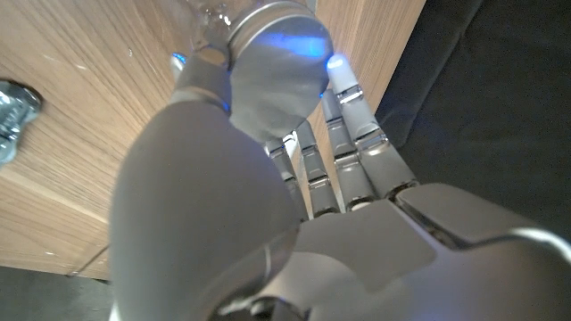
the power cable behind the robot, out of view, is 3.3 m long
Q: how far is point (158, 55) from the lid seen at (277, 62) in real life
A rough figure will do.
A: The distance of the lid seen at (277, 62) from point (158, 55) is about 125 millimeters.
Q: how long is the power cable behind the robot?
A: 3.3 m
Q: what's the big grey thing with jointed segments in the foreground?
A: it's a robotic hand with jointed fingers and a thumb.
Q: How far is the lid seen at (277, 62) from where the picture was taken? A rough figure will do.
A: The depth of the lid seen at (277, 62) is 117 millimeters.
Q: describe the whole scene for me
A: a grey robotic hand with jointed fingers is reaching over a light wood surface and holding something with a round silver top. a small shiny object sits off to the left, and there's dark fabric or a dark surface on the right. some blue light is reflecting off the silver top and fingertips.
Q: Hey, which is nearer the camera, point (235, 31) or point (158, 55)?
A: Of point (235, 31) and point (158, 55), the lower depth value goes to point (235, 31).
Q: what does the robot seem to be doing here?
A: it seems to be gripping a clear container by its round silver top.
